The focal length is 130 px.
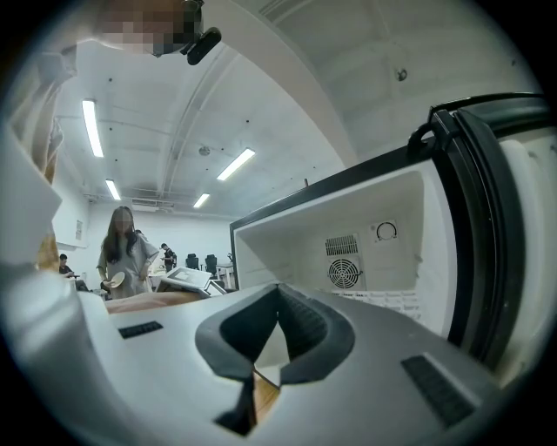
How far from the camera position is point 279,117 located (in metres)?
2.31

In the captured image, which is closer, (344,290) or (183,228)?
(344,290)

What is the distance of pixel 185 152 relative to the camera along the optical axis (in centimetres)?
263.4

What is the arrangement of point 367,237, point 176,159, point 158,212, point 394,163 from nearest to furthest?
point 394,163 → point 367,237 → point 176,159 → point 158,212

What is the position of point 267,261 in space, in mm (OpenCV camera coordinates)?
(-34, 116, 365)

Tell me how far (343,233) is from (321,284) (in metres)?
0.16

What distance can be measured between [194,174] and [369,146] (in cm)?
546.9

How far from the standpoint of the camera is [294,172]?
4633 mm

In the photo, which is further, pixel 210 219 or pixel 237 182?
pixel 210 219

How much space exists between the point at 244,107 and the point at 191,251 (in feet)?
16.26

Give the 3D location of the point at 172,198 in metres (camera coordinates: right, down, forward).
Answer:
(-3.888, -0.826, 4.000)

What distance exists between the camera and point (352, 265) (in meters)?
0.30

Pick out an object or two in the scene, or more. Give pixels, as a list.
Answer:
- person (126, 252)

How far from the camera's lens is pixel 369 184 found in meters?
0.12

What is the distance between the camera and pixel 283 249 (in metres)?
0.42

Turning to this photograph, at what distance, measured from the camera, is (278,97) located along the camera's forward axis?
6.124ft

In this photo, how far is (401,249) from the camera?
0.740 feet

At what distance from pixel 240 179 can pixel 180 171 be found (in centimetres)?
197.3
